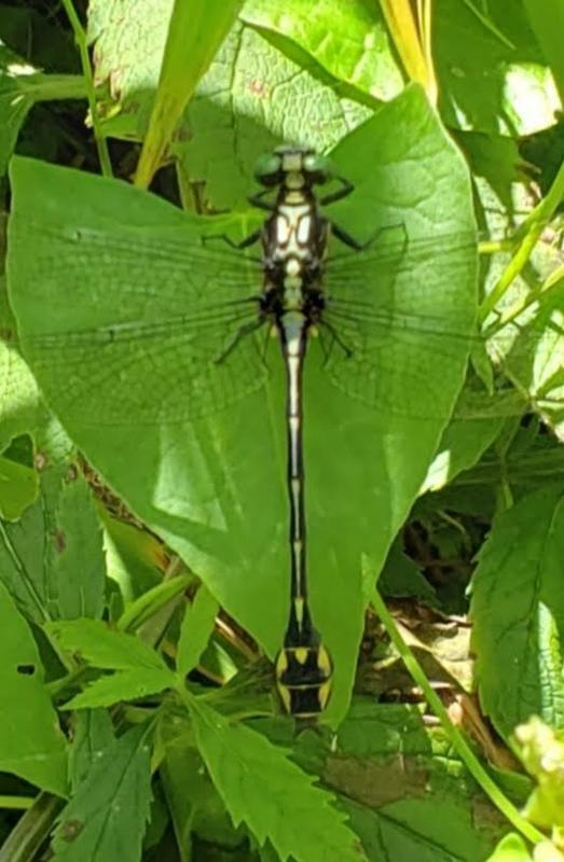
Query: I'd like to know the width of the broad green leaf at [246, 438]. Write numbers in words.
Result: forty-three millimetres
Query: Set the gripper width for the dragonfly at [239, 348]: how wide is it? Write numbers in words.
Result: fifty-five millimetres
